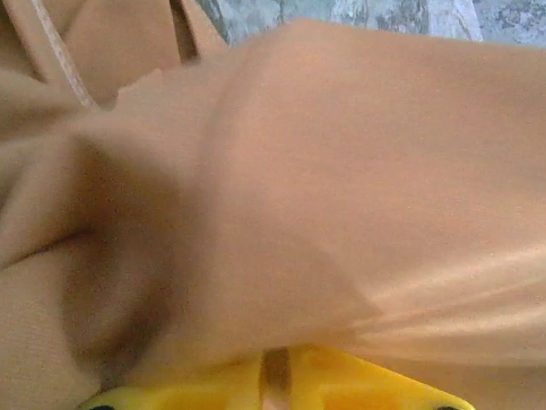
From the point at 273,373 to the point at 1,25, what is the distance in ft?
0.31

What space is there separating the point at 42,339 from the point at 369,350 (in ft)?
0.18

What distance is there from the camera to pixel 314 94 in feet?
0.25

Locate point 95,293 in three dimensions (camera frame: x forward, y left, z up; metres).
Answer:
(0.072, 0.029, -0.014)

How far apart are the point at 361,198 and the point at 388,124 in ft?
0.05

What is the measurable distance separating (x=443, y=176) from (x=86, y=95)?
9.1 centimetres

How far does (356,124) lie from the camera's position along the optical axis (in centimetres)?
7.6

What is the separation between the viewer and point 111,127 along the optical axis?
0.07 metres

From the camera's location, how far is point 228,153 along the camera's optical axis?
2.71 inches

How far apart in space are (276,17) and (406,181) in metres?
0.14

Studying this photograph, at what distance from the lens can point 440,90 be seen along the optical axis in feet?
0.27

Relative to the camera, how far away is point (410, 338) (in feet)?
0.27

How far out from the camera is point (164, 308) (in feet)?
0.23

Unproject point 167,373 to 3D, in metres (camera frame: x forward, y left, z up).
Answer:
(0.070, 0.017, -0.026)

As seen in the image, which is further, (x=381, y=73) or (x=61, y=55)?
(x=61, y=55)

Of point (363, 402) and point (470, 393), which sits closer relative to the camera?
point (363, 402)

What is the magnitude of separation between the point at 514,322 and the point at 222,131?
0.07 metres

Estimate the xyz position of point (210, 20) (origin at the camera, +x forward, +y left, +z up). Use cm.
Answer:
(16.3, 2.3, 6.8)

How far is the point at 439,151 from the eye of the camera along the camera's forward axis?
0.08m

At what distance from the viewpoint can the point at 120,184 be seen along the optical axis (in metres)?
0.07

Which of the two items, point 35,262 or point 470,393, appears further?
point 470,393
